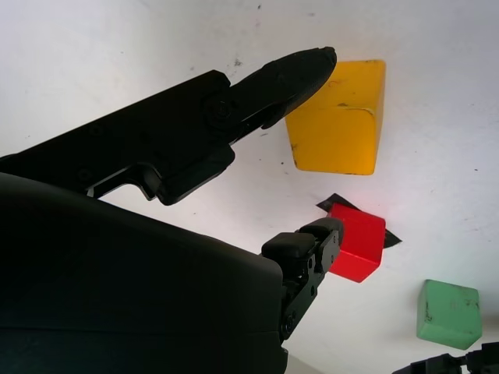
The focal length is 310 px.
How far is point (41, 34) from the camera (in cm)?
25.6
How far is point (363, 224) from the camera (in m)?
0.266
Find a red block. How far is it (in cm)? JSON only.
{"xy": [361, 249], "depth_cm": 25.1}
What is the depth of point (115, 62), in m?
0.248
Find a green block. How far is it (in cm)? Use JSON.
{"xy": [449, 321], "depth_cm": 28.9}
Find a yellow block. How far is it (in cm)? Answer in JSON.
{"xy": [335, 128], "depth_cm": 15.6}
